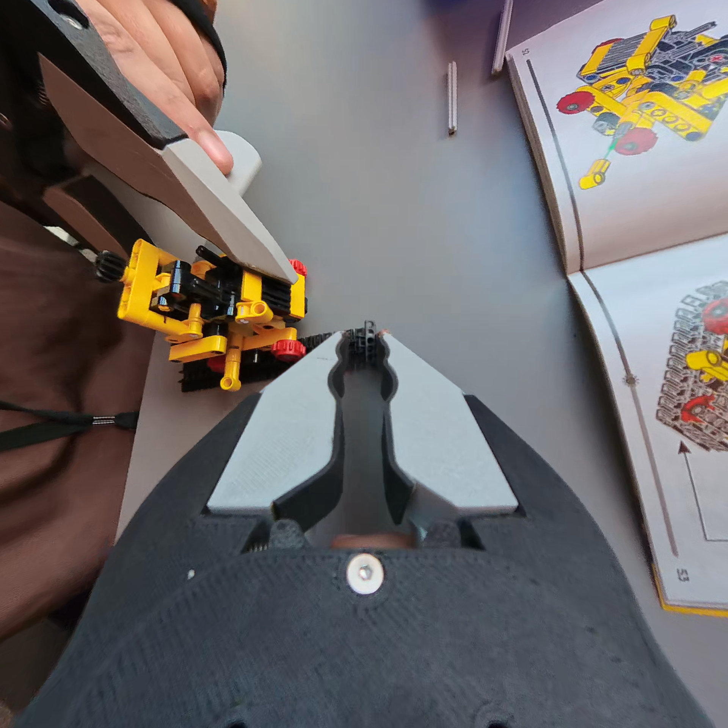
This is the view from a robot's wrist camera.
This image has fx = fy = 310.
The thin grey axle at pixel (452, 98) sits 15.6 centimetres from the camera.
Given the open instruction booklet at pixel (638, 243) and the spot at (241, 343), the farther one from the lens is the spot at (241, 343).
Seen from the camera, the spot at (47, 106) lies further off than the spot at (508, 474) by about 4.3 centimetres.
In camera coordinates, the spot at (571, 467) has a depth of 11.4 centimetres.
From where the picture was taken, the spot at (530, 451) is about 7.7 centimetres away.
